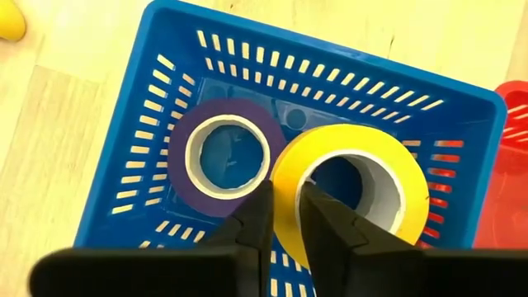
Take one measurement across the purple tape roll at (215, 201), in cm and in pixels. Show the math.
Physical size ≈ 6.0 cm
Edge pixels: (177, 191), (265, 110)
Size in pixels = √((265 − 177)² + (191 − 110)²) = 120 px
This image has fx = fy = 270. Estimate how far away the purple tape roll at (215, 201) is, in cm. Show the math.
Depth = focal length × physical size / size in pixels = 270 × 6.0 / 120 = 13.5 cm
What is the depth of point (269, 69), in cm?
13.4
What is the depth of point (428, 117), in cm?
13.2
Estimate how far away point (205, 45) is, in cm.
13.0
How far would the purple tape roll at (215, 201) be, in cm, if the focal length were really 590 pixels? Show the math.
Depth = focal length × physical size / size in pixels = 590 × 6.0 / 120 = 29.5 cm
